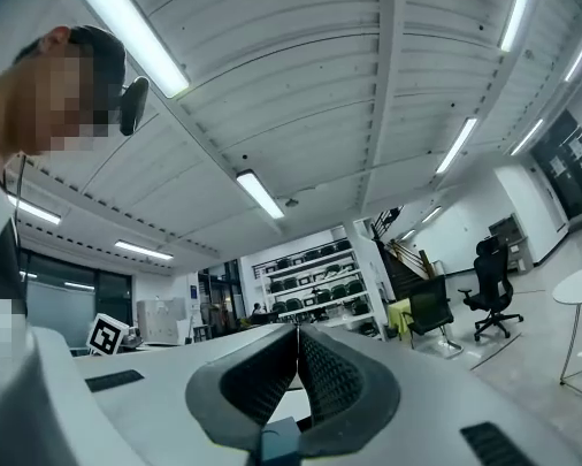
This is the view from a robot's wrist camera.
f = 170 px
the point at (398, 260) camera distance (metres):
5.13
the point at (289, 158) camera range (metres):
2.27
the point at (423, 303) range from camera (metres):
1.62
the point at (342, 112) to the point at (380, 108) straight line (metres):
0.44
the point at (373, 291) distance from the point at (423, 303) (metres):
1.67
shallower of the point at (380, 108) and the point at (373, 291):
point at (380, 108)
